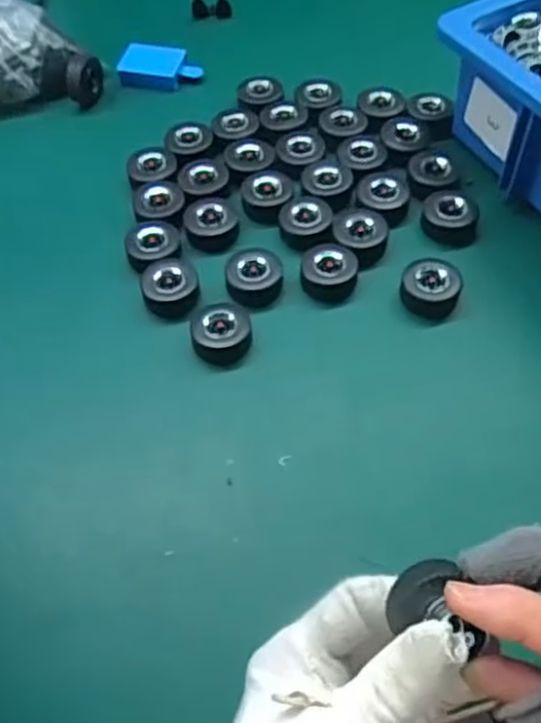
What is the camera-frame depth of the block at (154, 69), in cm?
60.5
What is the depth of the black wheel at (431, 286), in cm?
46.1
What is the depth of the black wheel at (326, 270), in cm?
46.8
